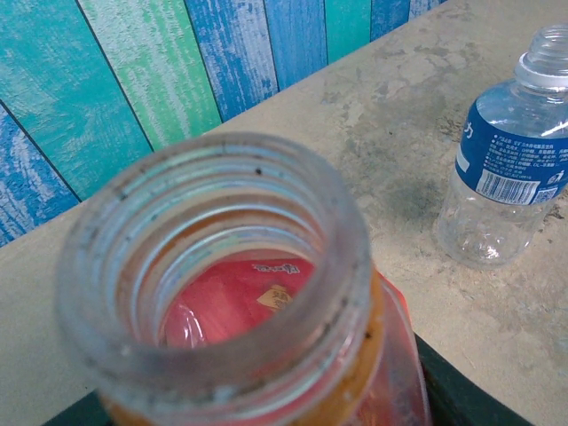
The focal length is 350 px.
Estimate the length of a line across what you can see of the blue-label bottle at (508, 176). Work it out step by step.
True size ≈ 16.2 cm
Edge pixels: (482, 268), (552, 26)
Size in the image = √((552 − 482)² + (268 − 26)²) = 252 px
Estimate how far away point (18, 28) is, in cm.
27.5
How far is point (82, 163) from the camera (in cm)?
35.9
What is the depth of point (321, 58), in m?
0.50
